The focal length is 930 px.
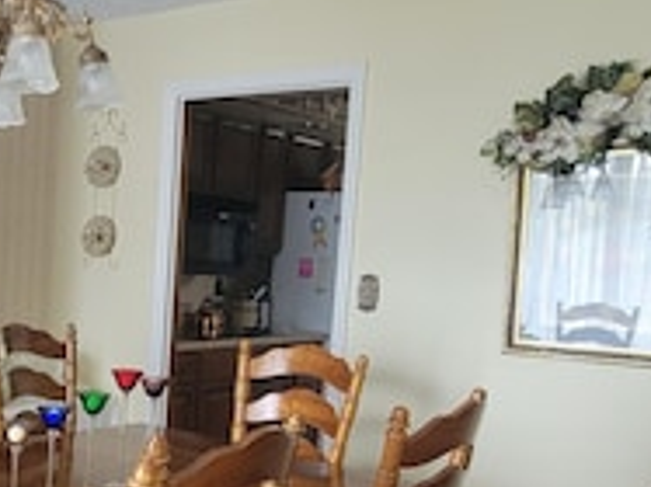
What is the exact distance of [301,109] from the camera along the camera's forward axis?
5.39m

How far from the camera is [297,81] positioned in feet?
11.9

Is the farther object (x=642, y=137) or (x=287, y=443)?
(x=642, y=137)

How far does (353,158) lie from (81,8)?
1346 mm

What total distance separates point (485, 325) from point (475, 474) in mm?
498

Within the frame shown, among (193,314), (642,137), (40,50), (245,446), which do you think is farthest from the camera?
(193,314)

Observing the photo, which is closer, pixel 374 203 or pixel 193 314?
pixel 374 203

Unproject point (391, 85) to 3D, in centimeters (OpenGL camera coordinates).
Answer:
(19, 53, -346)

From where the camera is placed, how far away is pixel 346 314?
349 centimetres

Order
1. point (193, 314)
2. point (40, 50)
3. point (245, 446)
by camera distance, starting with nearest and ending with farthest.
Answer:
point (245, 446), point (40, 50), point (193, 314)

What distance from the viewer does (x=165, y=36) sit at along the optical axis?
391 centimetres

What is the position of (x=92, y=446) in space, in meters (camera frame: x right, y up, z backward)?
(-0.63, -0.55, -2.45)

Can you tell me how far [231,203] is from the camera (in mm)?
5337

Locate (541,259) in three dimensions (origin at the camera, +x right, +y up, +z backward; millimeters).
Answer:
(621, -61, -3214)

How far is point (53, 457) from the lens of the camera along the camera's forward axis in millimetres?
2239

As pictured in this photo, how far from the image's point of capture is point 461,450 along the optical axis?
6.70 feet

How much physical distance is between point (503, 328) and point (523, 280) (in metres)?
0.17

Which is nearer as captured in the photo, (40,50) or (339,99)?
(40,50)

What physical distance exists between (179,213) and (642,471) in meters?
1.86

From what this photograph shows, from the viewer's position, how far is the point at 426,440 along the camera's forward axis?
6.21 ft

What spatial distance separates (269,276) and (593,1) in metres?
3.02

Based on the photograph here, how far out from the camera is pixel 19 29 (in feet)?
6.05

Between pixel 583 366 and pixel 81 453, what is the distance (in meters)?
1.59
